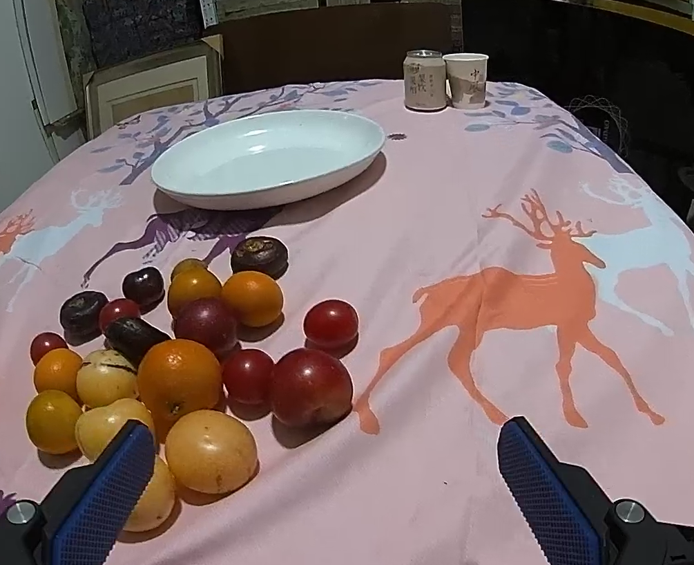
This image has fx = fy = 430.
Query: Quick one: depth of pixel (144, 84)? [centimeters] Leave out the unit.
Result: 139.7
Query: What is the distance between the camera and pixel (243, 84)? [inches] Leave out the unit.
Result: 56.2
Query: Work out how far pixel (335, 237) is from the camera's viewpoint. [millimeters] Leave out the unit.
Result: 341
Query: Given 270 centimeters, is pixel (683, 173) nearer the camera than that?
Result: yes
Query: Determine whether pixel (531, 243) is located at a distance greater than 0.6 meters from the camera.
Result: no
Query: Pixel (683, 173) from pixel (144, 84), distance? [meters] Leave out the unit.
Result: 1.988
